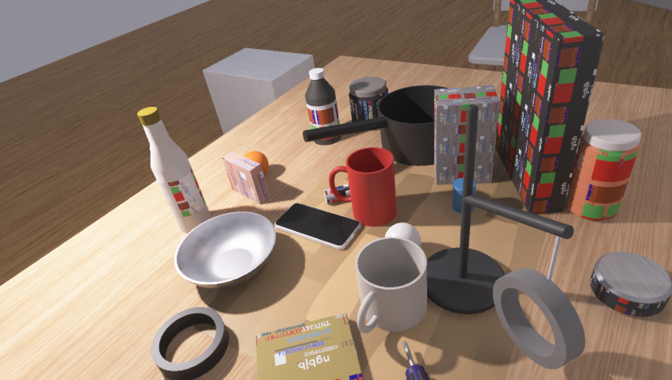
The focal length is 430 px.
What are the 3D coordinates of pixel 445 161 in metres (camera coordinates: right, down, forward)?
(0.195, -0.050, 0.767)

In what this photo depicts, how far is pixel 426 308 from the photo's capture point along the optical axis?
1.919ft

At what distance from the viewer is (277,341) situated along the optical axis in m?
0.56

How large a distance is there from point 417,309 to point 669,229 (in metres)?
0.41

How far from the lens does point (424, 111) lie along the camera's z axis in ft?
3.14

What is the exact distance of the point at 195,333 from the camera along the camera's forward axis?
606mm

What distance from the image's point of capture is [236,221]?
743 millimetres

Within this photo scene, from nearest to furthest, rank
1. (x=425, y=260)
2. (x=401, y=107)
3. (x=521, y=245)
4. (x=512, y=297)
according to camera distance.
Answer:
1. (x=512, y=297)
2. (x=425, y=260)
3. (x=521, y=245)
4. (x=401, y=107)

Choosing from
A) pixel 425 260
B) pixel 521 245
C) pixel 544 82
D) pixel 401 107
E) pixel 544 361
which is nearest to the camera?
pixel 544 361

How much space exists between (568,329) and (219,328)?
1.362 feet

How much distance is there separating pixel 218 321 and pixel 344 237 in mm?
235

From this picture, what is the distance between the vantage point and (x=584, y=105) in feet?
1.92

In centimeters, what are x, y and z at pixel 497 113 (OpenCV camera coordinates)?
(26.1, -12.4, 69.8)

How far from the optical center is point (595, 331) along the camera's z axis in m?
0.53

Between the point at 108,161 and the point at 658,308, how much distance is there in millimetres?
2585

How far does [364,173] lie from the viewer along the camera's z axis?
2.191 ft

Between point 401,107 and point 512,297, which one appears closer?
point 512,297

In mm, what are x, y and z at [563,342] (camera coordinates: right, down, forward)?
(216, 145, 410)

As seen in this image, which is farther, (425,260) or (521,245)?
(521,245)

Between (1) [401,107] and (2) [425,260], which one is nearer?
(2) [425,260]

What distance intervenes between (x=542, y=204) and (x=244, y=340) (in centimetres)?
49.9

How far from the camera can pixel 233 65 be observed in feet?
7.20

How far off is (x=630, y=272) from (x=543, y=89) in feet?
0.87
